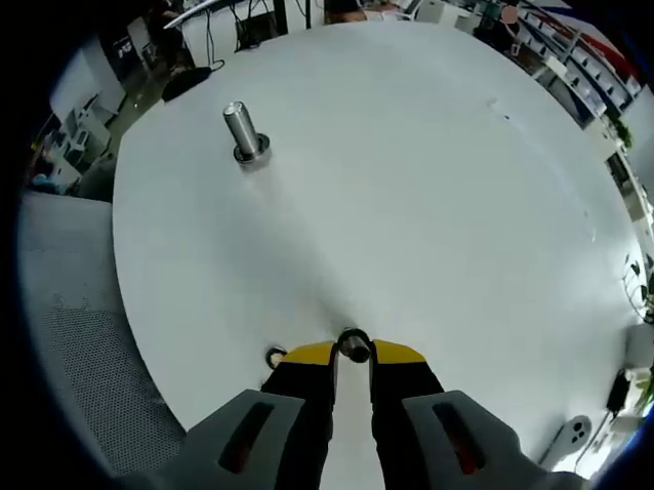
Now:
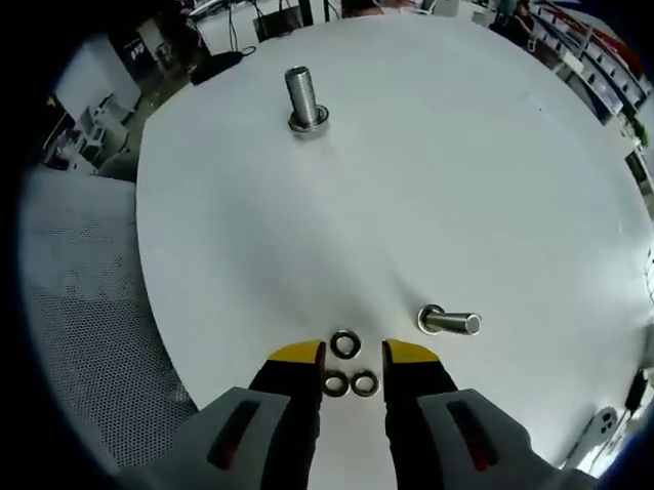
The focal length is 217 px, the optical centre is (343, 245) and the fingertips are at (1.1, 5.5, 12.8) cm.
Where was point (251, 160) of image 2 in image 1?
[205, 189]
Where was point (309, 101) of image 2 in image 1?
[248, 134]
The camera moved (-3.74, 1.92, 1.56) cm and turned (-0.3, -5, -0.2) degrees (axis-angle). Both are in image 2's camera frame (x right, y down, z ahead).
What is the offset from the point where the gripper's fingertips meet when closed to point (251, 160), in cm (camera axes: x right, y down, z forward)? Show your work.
In image 1: (205, 189)
Lens distortion: large, but it mostly cancels out here
Without the rotation = (205, 189) rotated by (0.3, 5, 0.2) degrees = (230, 190)
Shift in y = 190 − 160 = 30 px
Pixels from centre = 190 − 245 = -55 px
Depth = (focal length × move down − pixels from centre × move ahead) / shift = (217 × 1.92 − (-55) × 1.56) / 30 = (416.64 − (-85.8)) / 30 = 502.44 / 30 = 16.7 cm
Right of the camera ≈ -8.1 cm
Down from the camera ≈ -7.5 cm
Offset = (right, down, depth) − fingertips = (-8.1, -7.5, 16.7) − (1.1, 5.5, 12.8) = (-9.2, -13.0, 3.9) cm
If I closed now, would that point be between the fingertips? no
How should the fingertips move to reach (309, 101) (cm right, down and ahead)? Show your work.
In image 1: (248, 134)
Lens distortion: too large to triangulate
Depth ≈ 13.9 cm
Right of the camera ≈ -2.7 cm
Down from the camera ≈ -11.1 cm
Offset = (right, down, depth) − fingertips = (-2.7, -11.1, 13.9) − (1.1, 5.5, 12.8) = (-3.8, -16.6, 1.1) cm
If I closed now, would that point be between the fingertips? no
